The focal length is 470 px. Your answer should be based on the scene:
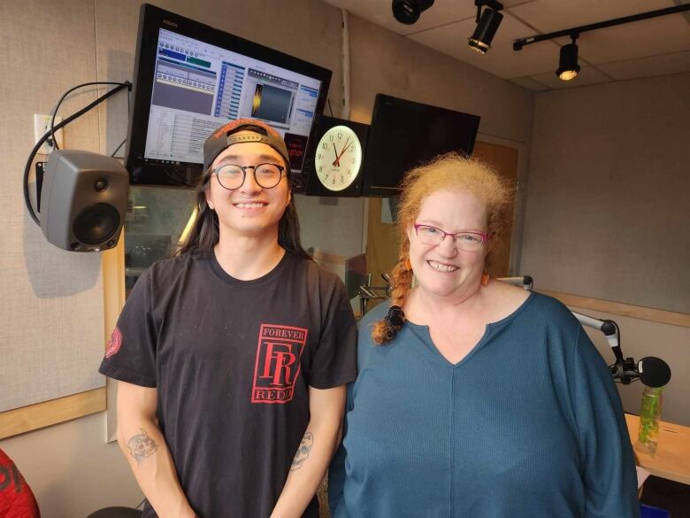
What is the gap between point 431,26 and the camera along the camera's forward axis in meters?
2.81

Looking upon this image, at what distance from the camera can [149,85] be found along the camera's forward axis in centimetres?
165

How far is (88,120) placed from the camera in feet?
5.65

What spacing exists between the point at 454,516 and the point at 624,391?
3892 millimetres

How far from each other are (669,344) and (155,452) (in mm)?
4077

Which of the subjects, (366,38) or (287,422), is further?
(366,38)

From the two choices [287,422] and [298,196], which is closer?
[287,422]

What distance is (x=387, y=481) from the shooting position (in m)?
1.11

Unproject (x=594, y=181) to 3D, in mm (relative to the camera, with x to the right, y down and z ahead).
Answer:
(2168, -670, 4105)

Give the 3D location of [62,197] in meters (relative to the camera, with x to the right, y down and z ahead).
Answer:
(-0.83, -0.18, 1.38)

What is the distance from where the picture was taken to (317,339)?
1214 mm

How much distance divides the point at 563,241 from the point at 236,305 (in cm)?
387

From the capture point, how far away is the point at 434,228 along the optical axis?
112 cm

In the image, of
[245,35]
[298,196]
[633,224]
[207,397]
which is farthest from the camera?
[633,224]

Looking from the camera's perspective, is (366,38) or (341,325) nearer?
(341,325)

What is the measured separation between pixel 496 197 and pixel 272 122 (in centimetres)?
126

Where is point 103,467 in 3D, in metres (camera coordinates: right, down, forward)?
(-0.97, 0.84, 1.91)

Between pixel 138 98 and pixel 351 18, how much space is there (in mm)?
1526

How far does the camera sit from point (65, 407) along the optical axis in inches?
69.2

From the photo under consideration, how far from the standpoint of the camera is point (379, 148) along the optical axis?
2703 millimetres

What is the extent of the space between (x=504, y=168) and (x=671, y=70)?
1359 mm

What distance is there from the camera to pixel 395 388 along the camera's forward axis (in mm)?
1140

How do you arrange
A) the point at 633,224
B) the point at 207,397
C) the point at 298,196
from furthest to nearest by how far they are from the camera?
the point at 633,224
the point at 298,196
the point at 207,397
